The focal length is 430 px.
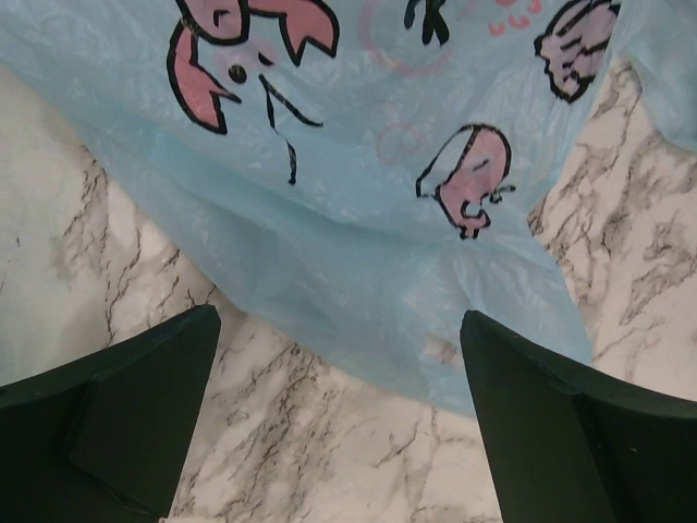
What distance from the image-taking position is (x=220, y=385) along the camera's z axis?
20.6cm

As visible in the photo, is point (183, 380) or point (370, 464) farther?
point (370, 464)

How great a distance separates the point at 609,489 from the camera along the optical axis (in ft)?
0.208

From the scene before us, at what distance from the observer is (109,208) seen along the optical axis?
0.615 feet

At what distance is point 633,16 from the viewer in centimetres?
23.4

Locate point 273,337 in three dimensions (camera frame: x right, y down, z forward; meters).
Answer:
(-0.038, 0.035, 0.210)

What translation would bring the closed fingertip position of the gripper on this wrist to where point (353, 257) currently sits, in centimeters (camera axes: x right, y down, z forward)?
(0.7, -2.3, 5.7)

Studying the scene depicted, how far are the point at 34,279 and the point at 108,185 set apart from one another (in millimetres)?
52

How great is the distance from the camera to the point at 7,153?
6.96 inches

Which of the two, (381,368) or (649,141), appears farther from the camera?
(649,141)

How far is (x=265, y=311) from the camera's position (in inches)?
8.13

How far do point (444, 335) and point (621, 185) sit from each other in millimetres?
136

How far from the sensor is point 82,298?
189 millimetres

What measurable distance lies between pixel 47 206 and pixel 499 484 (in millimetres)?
202

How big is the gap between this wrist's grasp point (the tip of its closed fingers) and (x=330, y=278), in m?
0.057

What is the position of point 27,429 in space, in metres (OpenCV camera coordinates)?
(-0.049, 0.025, 0.064)

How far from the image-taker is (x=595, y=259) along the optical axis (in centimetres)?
24.6

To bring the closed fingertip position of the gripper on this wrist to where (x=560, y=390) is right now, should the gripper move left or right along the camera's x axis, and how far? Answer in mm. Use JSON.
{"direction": "right", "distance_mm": 45}

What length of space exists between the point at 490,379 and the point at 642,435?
0.059 metres

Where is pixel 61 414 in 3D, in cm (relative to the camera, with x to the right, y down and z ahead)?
(-4.9, 2.5, 7.1)

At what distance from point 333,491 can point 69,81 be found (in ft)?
0.752

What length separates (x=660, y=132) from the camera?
24.6 cm

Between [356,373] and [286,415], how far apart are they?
0.041 meters

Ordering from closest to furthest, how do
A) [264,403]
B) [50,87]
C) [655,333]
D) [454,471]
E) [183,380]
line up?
[183,380], [50,87], [264,403], [454,471], [655,333]

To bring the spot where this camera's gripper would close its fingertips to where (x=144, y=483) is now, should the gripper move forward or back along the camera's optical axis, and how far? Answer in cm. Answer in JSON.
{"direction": "back", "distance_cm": 5.0}

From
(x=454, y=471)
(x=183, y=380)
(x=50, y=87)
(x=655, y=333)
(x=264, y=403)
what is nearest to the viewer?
(x=183, y=380)

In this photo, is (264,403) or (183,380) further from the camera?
(264,403)
